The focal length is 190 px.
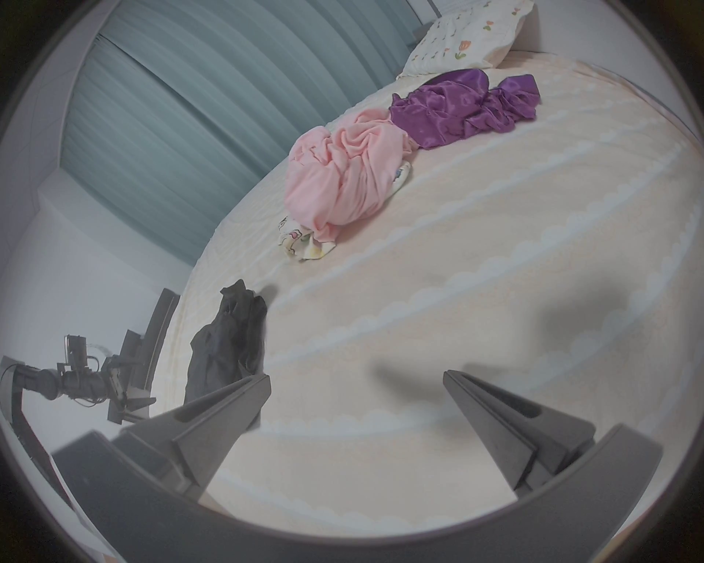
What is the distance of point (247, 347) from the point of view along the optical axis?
0.22m

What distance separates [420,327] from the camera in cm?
13.4

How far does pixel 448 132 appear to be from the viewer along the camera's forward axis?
0.21m

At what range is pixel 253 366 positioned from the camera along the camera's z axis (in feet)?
0.70

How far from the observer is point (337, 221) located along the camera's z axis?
20.7 cm

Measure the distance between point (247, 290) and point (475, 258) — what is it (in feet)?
0.91

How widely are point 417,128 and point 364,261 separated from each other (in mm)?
221

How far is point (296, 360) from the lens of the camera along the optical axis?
18.7 centimetres

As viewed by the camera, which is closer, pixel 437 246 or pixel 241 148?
pixel 437 246

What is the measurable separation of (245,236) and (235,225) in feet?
1.05

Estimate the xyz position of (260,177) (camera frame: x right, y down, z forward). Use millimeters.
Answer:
(-762, -872, 1375)

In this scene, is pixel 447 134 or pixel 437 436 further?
pixel 447 134

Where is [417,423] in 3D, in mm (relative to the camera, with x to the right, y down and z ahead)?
(43, 91, 102)

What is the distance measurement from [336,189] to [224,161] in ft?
5.56

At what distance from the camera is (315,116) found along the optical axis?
3.448ft

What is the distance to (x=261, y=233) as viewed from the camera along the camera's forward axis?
456 mm

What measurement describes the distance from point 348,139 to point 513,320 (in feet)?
0.83

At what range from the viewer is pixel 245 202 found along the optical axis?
1003mm

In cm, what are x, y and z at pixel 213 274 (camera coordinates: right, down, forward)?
(-50.3, -2.8, 59.7)

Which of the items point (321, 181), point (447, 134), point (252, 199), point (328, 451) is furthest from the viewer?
point (252, 199)

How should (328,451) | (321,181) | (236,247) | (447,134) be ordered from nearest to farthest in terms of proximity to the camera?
1. (328,451)
2. (321,181)
3. (447,134)
4. (236,247)

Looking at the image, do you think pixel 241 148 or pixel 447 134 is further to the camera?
pixel 241 148

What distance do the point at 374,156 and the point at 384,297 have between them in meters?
0.17
